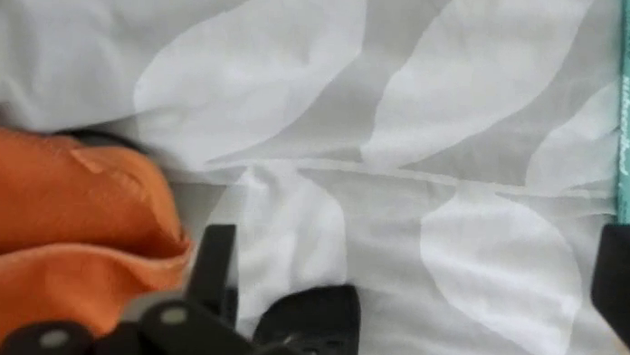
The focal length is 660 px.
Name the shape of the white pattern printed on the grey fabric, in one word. Leaf
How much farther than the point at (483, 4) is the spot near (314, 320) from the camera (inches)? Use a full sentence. The distance from the camera to the spot near (314, 320) exceeds that to the point at (483, 4) by 2.2 inches.
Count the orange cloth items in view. Just one
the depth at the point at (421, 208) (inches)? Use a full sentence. The point at (421, 208) appears at a camera distance of 15.8 inches.
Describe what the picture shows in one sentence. A black gripper is over grey fabric with a white leaf pattern, with an orange cloth item on the left, a black object at the bottom and the edge of a teal item on the right.
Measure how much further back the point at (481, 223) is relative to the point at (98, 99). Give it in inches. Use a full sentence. With the point at (98, 99) set to zero depth, the point at (481, 223) sits at 4.1 inches.
